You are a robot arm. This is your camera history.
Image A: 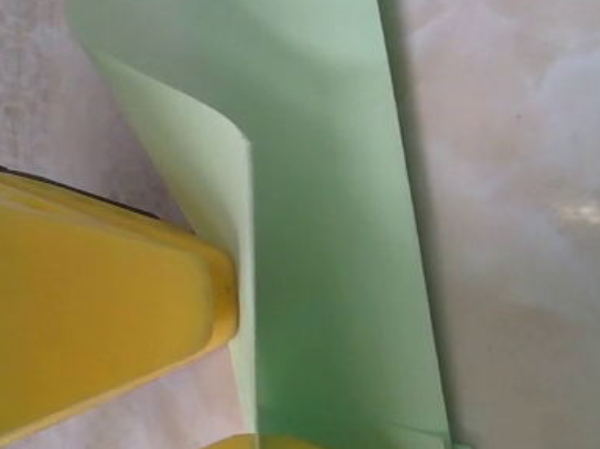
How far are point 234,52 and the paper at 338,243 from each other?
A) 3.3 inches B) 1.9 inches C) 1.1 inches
B) 1.9 inches

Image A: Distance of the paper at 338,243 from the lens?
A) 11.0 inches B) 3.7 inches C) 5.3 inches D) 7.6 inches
B) 3.7 inches

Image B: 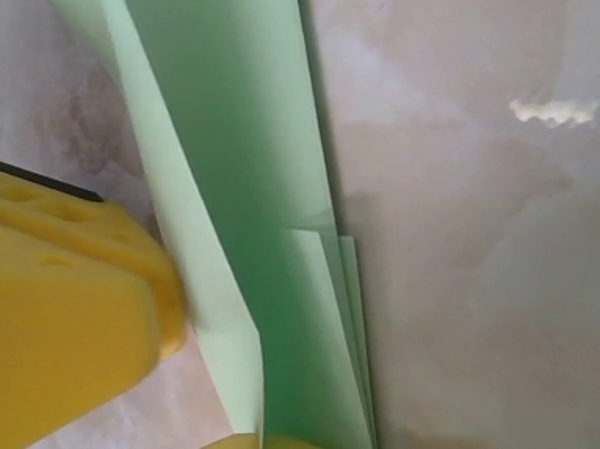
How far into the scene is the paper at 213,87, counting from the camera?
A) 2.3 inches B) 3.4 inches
B) 3.4 inches

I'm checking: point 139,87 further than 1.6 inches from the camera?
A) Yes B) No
A) Yes

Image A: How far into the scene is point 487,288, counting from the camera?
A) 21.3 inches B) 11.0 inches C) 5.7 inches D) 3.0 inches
D) 3.0 inches

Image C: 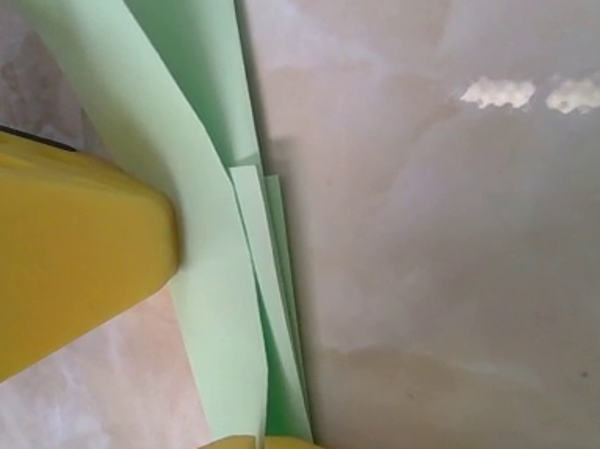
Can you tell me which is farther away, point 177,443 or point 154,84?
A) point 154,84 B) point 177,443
B) point 177,443

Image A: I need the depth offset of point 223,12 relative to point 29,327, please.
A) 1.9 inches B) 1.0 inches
A) 1.9 inches

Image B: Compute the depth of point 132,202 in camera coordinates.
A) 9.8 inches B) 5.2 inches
B) 5.2 inches

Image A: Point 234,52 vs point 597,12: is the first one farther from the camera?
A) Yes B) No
A) Yes

